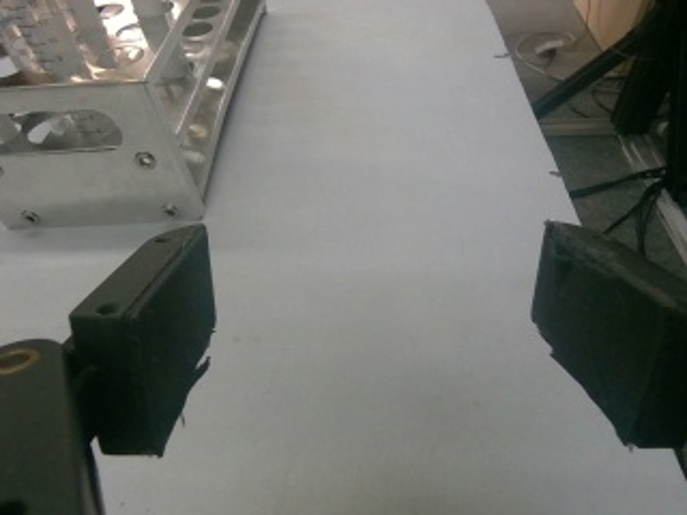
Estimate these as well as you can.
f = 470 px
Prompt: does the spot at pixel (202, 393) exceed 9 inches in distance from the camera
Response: no

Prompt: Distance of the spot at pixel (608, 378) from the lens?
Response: 3 inches

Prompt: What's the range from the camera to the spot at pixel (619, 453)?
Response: 6 inches

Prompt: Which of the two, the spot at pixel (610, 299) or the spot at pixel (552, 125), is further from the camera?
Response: the spot at pixel (552, 125)

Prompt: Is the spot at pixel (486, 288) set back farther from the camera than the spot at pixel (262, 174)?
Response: no

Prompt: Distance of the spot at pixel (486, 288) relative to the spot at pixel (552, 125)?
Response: 59 inches

